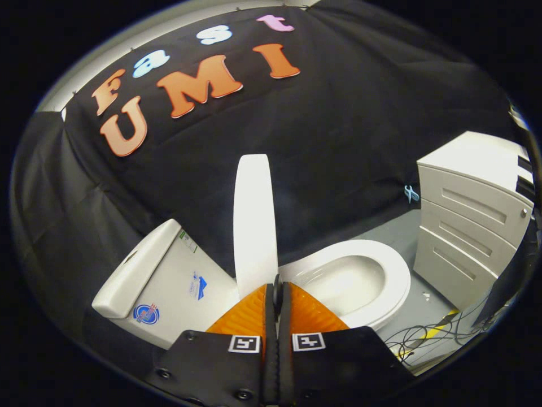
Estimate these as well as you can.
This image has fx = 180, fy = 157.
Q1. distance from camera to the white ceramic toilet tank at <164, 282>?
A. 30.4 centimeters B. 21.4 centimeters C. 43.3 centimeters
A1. A

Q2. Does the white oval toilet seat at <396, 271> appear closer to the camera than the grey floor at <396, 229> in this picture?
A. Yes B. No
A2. A

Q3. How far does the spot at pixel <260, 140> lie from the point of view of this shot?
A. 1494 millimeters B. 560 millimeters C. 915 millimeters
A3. C

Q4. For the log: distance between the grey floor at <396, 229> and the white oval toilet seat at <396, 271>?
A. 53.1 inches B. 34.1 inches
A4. B

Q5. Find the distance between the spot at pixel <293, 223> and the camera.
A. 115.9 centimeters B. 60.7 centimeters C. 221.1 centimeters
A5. A

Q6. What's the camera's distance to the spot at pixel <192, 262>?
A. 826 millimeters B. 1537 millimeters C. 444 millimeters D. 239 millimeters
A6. C

